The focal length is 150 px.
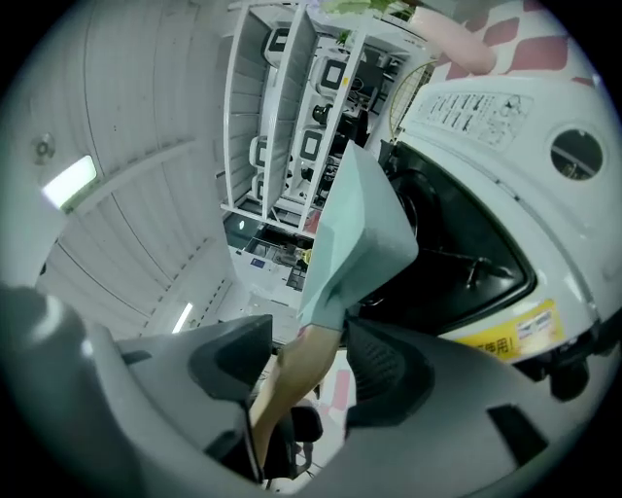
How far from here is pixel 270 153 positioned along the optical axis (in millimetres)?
1041

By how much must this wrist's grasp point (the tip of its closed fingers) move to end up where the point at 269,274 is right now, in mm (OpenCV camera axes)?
(-1310, 866, 4644)

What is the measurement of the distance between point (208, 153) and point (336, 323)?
2582 millimetres

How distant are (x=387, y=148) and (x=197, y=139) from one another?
236.9 cm

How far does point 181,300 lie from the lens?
2292 mm

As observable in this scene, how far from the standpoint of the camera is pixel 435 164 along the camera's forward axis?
85 mm

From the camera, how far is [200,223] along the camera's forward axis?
2395 millimetres

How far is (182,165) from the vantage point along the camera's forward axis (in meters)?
1.511

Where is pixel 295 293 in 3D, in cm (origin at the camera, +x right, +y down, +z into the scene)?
(-39.9, 137.5, 425.9)

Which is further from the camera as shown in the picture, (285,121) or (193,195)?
(193,195)

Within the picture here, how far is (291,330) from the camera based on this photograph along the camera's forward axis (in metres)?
3.468

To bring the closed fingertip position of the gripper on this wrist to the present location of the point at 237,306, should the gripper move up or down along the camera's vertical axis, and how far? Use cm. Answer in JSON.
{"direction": "down", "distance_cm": 167.8}

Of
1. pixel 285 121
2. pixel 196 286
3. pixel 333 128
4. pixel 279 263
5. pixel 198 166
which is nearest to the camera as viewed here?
pixel 333 128

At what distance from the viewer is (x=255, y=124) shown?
1266 mm

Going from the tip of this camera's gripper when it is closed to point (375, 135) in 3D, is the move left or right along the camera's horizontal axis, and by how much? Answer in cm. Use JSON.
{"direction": "right", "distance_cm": 57.1}

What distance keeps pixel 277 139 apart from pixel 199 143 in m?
1.355

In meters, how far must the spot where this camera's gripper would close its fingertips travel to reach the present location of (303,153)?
1.268

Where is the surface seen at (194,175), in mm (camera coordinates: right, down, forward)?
(-1782, -1116, 1814)

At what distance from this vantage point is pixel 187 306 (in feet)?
6.708

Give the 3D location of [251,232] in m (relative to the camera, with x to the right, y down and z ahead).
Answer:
(-2.329, -0.570, 5.654)

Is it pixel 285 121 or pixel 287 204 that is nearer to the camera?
pixel 285 121

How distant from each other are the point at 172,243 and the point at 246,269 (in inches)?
118.27

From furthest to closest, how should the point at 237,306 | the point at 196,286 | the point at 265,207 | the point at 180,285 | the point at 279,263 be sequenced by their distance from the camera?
the point at 279,263 > the point at 237,306 > the point at 196,286 > the point at 180,285 > the point at 265,207

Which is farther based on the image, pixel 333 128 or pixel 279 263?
pixel 279 263

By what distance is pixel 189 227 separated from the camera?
2.119m

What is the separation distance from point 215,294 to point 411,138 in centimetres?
490.9

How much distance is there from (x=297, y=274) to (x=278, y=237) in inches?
72.53
